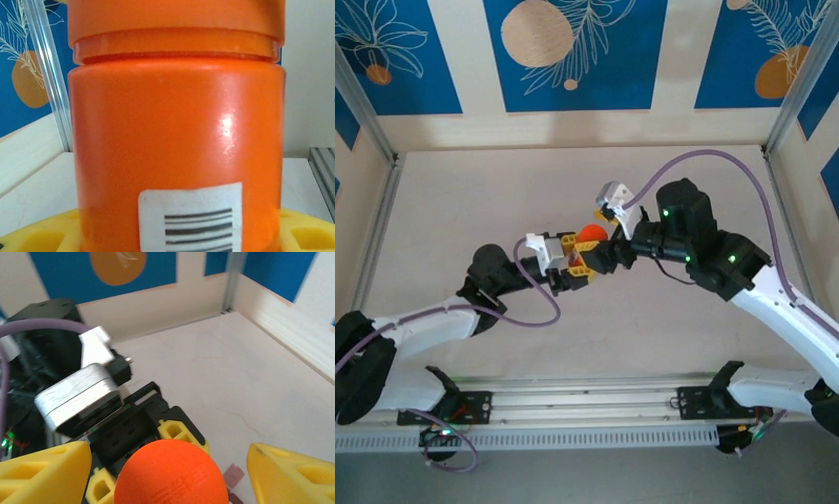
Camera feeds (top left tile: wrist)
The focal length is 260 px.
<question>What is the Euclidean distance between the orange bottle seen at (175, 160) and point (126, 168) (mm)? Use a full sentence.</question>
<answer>Measured in 3D, the distance from the orange bottle seen at (175, 160) to point (126, 168) is 10 millimetres.</answer>
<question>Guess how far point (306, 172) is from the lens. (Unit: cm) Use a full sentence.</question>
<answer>The camera sees point (306, 172) at a depth of 55.0 centimetres.</answer>
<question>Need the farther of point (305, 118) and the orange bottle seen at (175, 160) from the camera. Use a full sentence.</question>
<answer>In terms of distance to the camera, between point (305, 118) and the orange bottle seen at (175, 160) the larger belongs to point (305, 118).</answer>
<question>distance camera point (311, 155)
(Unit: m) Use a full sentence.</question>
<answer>Along the camera's viewing axis, point (311, 155) is 0.626 metres out.</answer>
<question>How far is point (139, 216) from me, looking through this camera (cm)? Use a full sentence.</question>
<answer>Looking through the camera, point (139, 216) is about 5.3 centimetres away.</answer>
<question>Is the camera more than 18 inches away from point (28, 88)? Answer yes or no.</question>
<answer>yes</answer>
